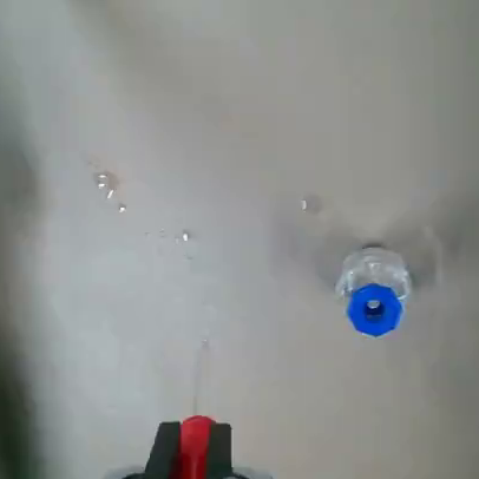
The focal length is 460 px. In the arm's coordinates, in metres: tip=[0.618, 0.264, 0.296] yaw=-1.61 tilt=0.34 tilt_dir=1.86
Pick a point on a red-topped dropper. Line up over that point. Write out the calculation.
Red-topped dropper: at (190, 468)
Where the gripper would land: (314, 277)
Error right in the image: about 0.006 m (measured in the arm's xy plane; from this camera angle, the point appears left of the landing spot)
Error up in the image: about 0.004 m
Image right, in the arm's axes = (cos(yaw), sin(yaw)) = (cos(-1.61), sin(-1.61)) = (-0.039, -0.999)
Image up, in the arm's axes = (-sin(yaw), cos(yaw)) = (0.999, -0.039)
Move = error right * image right + error up * image up = 0.006 * (-0.039, -0.999) + 0.004 * (0.999, -0.039) = (0.004, -0.006) m
Goal = tip + move = (0.618, 0.264) + (0.004, -0.006) = (0.622, 0.258) m
Distance to move = sqrt(0.004^2 + (-0.006)^2) = 0.007 m
Already lined up (within 0.02 m)? 0.007 < 0.02, so yes
